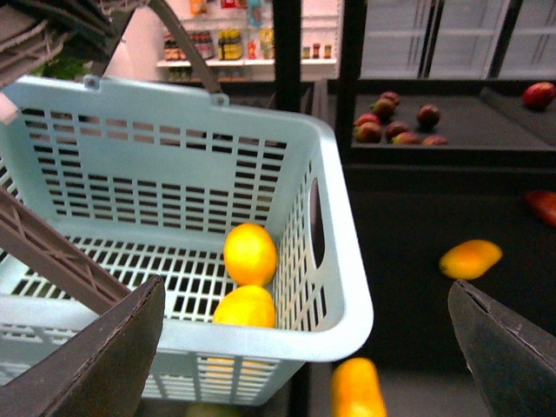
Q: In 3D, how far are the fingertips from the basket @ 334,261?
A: 14.5 centimetres
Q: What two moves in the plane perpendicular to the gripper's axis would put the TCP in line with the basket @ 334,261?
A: 3.1 centimetres right and 8.1 centimetres down
